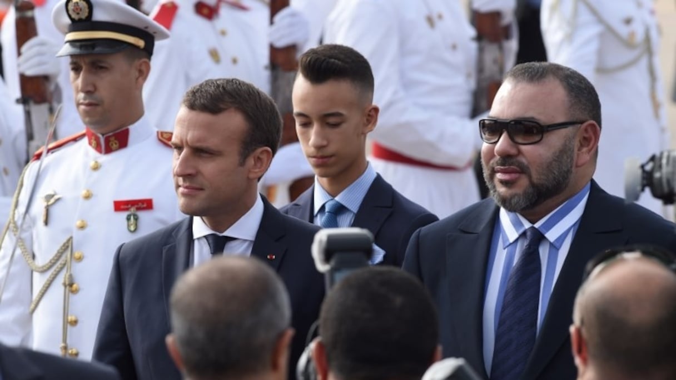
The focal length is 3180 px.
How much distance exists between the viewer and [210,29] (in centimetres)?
1647

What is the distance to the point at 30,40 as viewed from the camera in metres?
15.1

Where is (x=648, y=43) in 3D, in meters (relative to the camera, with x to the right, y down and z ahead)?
(1.77, -0.84, 18.16)

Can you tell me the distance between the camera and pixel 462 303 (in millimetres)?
9133

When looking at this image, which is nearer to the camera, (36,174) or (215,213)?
(215,213)

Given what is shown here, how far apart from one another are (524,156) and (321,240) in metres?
2.42

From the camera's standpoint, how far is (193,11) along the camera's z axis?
16437 millimetres

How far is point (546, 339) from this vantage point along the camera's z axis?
8789 mm

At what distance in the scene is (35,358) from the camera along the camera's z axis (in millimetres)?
7371

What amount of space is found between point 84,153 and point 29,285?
26.1 inches

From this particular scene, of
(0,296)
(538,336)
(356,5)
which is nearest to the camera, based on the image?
(538,336)

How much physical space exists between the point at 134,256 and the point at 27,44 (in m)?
5.60

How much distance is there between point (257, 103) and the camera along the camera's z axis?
9.85m

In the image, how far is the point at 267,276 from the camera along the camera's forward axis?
6.68 meters

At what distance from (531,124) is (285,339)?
111 inches

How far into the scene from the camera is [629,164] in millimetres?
9328

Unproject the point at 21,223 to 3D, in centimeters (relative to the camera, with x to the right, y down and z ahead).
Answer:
(-113, 12, 1138)

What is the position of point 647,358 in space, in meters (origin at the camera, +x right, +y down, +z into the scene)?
(0.65, 0.35, 6.67)

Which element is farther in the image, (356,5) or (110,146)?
(356,5)

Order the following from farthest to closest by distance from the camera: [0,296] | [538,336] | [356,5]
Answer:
[356,5] → [0,296] → [538,336]

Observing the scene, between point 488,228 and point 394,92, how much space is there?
251 inches

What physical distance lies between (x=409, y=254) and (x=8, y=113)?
6.09 metres
